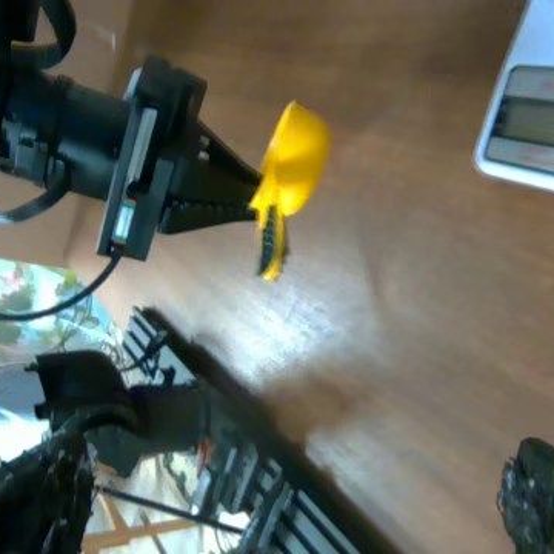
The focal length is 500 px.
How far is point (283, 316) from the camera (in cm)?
44.6
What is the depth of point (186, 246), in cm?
58.5
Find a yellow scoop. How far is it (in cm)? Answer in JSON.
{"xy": [297, 153], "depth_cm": 27.8}
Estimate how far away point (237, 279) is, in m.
0.504
